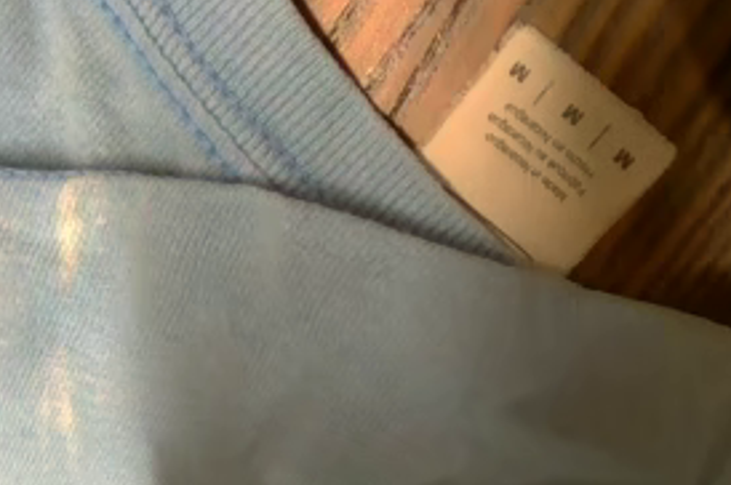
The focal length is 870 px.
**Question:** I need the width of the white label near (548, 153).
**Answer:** 2.6 cm.

